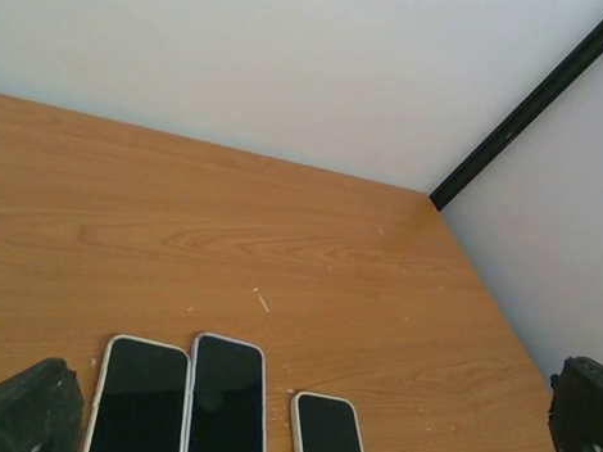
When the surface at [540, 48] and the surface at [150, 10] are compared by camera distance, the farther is the surface at [540, 48].
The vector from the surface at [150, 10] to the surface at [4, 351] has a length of 39 centimeters.
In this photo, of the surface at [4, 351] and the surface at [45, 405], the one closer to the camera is the surface at [45, 405].
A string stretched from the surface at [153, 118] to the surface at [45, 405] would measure 64 centimeters.
